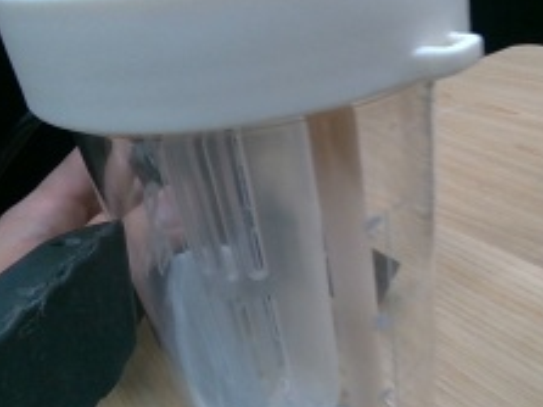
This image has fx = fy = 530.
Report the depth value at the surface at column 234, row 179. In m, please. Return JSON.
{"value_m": 0.089}
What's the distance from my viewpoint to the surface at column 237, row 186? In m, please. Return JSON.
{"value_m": 0.089}
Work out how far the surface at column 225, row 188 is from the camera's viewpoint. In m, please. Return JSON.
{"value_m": 0.090}
